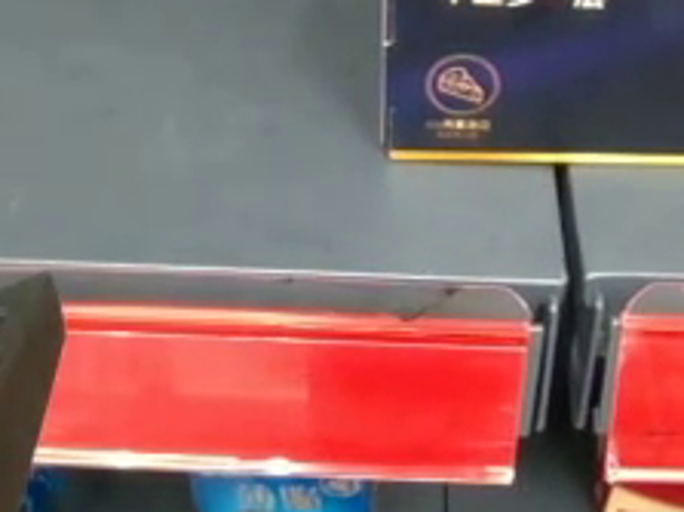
> Need to know the nearer one: the point at (x=345, y=99) or the point at (x=108, y=338).
the point at (x=108, y=338)
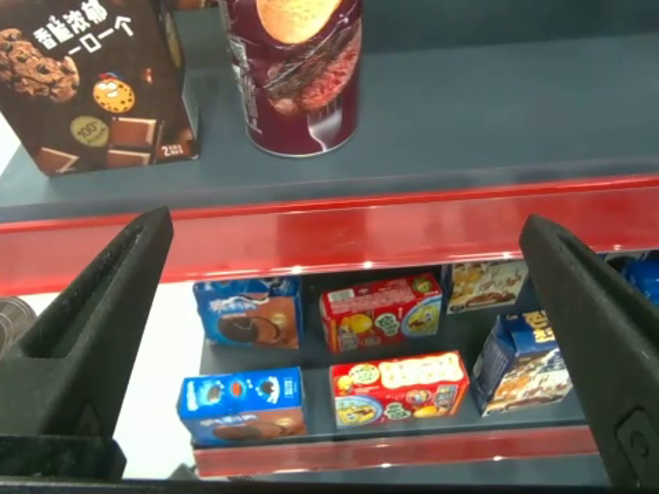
> Need to know the nearer one: the point at (x=317, y=343) or the point at (x=569, y=183).
the point at (x=569, y=183)
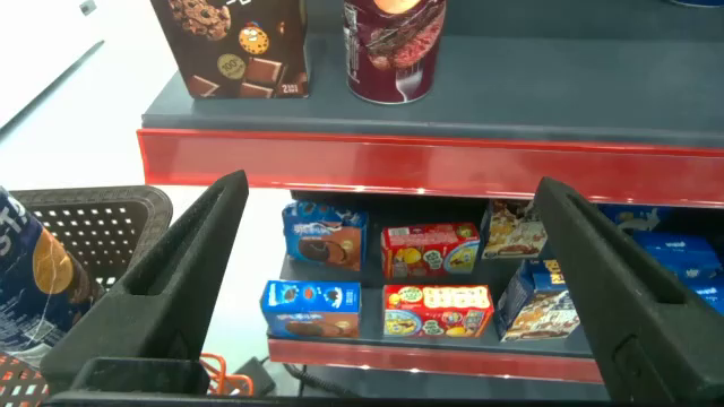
> Need to know the nearer one: the point at (x=281, y=174) or the point at (x=53, y=72).
the point at (x=281, y=174)
